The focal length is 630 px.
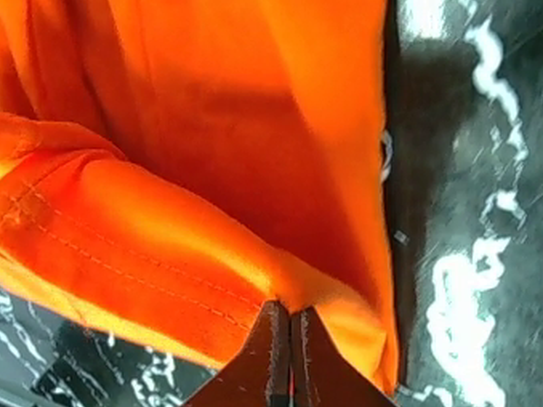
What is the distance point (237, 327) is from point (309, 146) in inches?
2.25

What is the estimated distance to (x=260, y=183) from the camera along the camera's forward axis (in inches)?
7.83

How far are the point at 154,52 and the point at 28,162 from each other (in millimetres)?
49

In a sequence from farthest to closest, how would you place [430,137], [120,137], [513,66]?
[120,137] > [430,137] > [513,66]

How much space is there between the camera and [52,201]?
0.568 ft

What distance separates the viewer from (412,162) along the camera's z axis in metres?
0.182

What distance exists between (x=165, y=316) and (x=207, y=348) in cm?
1.4

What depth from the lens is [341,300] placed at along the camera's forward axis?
170mm

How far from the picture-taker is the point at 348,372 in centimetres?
9.7

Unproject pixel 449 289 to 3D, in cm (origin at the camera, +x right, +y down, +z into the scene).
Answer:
(5.9, 2.9, 20.5)

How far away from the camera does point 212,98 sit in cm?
19.1

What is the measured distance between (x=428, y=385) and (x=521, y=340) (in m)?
0.053

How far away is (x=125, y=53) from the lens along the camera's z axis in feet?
0.648

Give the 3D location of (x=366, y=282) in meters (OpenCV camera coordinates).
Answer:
(0.030, 0.025, 0.198)

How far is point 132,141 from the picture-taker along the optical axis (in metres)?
0.216

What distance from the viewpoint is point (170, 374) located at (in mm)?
363

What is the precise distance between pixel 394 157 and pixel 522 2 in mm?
58

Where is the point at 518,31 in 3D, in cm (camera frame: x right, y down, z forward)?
(5.7, -4.0, 14.3)

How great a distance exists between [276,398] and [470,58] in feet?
0.339

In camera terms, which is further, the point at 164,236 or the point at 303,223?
the point at 303,223

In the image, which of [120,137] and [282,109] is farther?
[120,137]

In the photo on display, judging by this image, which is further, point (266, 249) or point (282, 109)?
point (282, 109)

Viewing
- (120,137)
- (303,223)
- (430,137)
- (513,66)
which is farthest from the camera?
(120,137)
